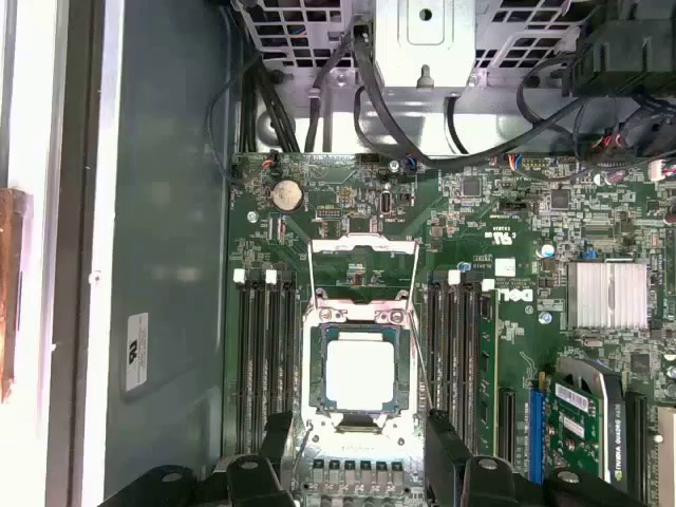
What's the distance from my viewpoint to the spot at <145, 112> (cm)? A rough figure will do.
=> 18
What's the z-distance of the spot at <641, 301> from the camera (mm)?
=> 262
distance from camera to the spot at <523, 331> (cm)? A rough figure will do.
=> 27
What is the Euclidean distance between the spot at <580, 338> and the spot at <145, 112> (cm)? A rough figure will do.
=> 28
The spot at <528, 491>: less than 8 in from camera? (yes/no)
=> yes
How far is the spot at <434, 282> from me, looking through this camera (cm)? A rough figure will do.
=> 27
